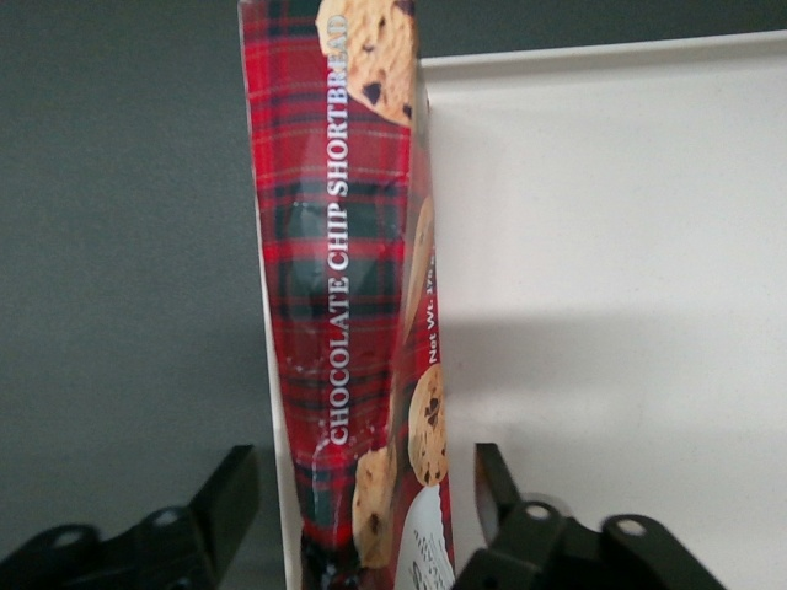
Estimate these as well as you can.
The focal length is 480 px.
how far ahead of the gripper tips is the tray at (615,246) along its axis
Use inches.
1.7 in or so.

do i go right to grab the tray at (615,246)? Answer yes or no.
Yes.

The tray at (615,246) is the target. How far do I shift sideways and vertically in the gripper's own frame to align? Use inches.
Move the gripper 4.0 in to the right and 2.7 in up.

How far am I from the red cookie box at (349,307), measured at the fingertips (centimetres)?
Distance is 9.0 cm.

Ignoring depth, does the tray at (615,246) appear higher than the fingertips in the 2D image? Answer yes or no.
Yes.

